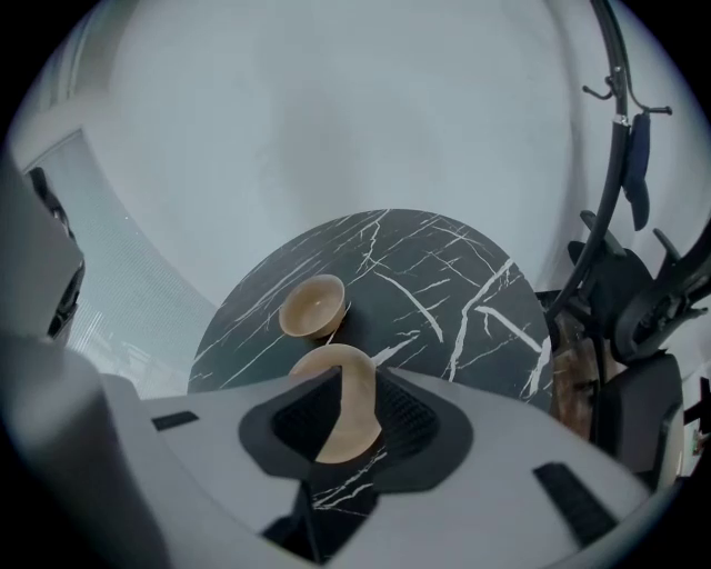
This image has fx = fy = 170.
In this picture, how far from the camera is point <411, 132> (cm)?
About 40.1 cm
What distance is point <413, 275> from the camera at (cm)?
About 29.2 cm
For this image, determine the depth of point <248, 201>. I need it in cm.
About 65.8 cm
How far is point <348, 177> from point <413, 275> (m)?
About 0.471 m
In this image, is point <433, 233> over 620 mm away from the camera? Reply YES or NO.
NO
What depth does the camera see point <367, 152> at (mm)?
About 476 mm
